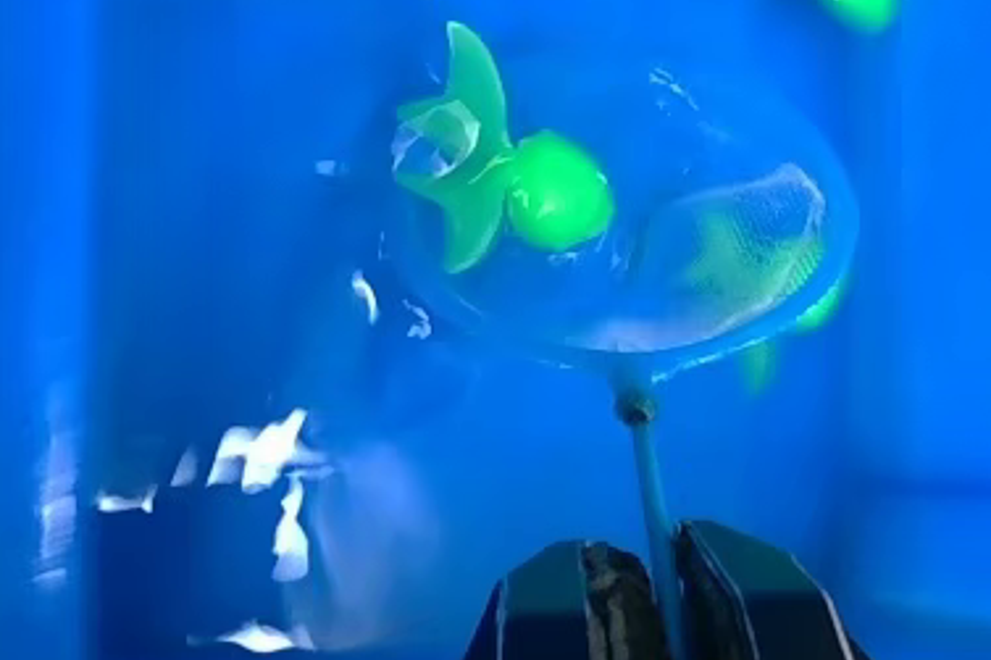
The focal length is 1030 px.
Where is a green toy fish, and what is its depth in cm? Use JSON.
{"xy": [540, 185], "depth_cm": 16.3}
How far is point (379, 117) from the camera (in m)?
0.159
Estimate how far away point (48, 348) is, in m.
0.091
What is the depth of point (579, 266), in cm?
17.1
